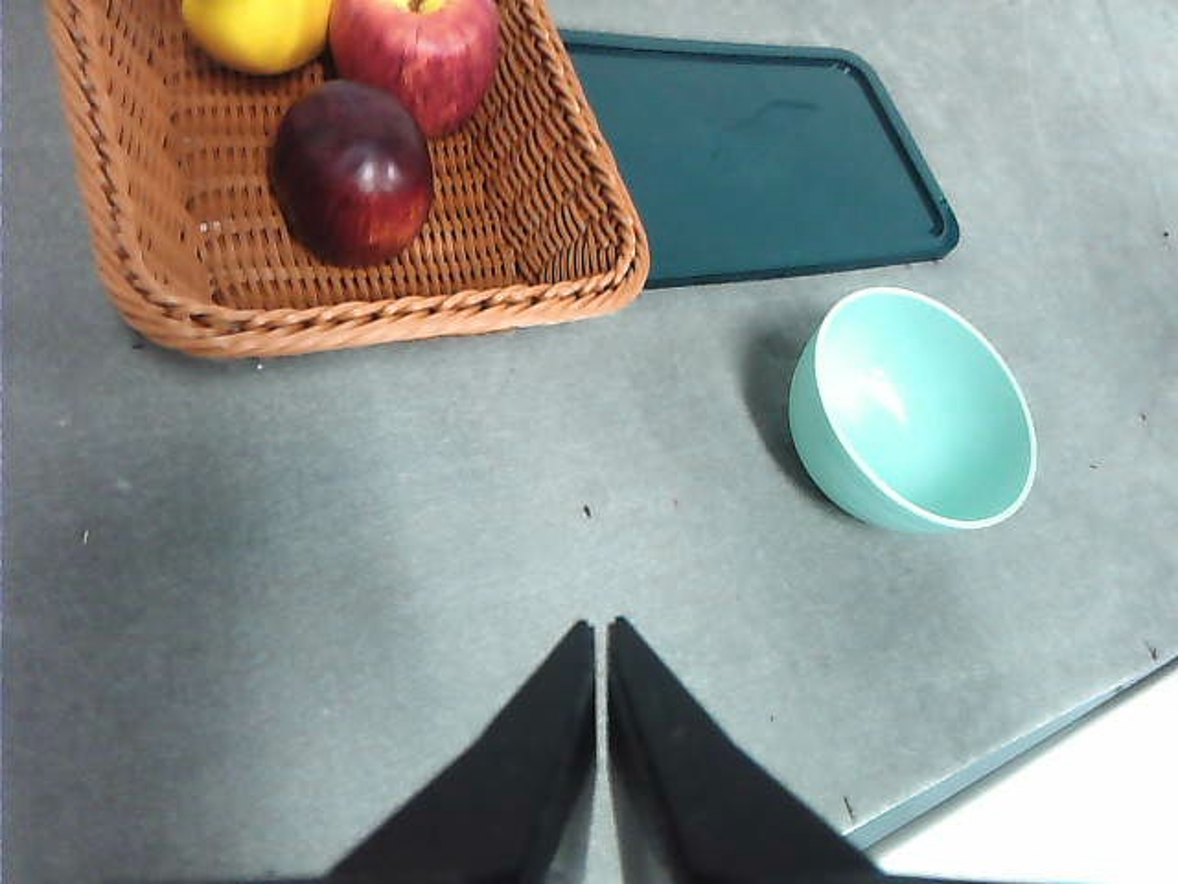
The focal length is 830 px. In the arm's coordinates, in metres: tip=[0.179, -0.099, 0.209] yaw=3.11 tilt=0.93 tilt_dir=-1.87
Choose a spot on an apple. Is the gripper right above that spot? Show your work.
Apple: pixel (427, 50)
Going straight down, the gripper lands at: (412, 809)
Gap right in the image ≈ -0.035 m
Gap up in the image ≈ 0.264 m
Image right, in the arm's axes = (cos(yaw), sin(yaw)) = (cos(3.11), sin(3.11)) = (-1.000, 0.032)
Image up, in the arm's axes = (-sin(yaw), cos(yaw)) = (-0.032, -1.000)
Move = gap right × image right + gap up × image up = -0.035 × (-1.000, 0.032) + 0.264 × (-0.032, -1.000) = (0.027, -0.265) m
Goal = tip + move = (0.179, -0.099) + (0.027, -0.265) = (0.206, -0.364) m
Length of the move = √(0.027² + (-0.265)²) = 0.266 m
Lined up (within 0.02 m)? 0.266 ≥ 0.02, so no
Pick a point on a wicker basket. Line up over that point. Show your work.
Wicker basket: pixel (534, 238)
Going straight down, the gripper lands at: (412, 809)
Gap right in the image ≈ 0.024 m
Gap up in the image ≈ 0.231 m
Image right, in the arm's axes = (cos(yaw), sin(yaw)) = (cos(3.11), sin(3.11)) = (-1.000, 0.032)
Image up, in the arm's axes = (-sin(yaw), cos(yaw)) = (-0.032, -1.000)
Move = gap right × image right + gap up × image up = 0.024 × (-1.000, 0.032) + 0.231 × (-0.032, -1.000) = (-0.031, -0.230) m
Goal = tip + move = (0.179, -0.099) + (-0.031, -0.230) = (0.148, -0.329) m
Length of the move = √((-0.031)² + (-0.230)²) = 0.232 m
Lined up before moving (within 0.02 m)? 0.232 ≥ 0.02, so no
